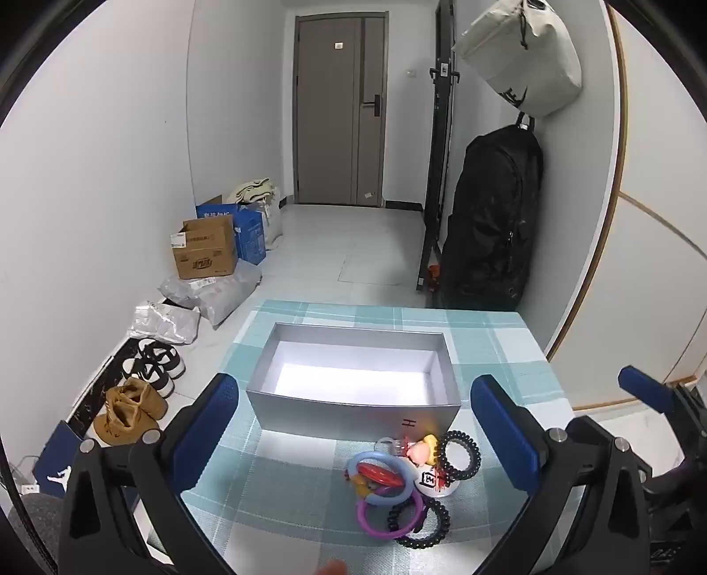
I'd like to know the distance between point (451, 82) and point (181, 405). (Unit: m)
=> Approx. 1.439m
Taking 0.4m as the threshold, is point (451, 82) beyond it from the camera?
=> Yes
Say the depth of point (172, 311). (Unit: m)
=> Approx. 0.897m
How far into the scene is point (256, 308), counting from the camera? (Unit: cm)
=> Approx. 40.7cm
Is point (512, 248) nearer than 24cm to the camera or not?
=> No
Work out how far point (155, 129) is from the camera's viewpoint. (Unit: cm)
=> Approx. 72.6cm
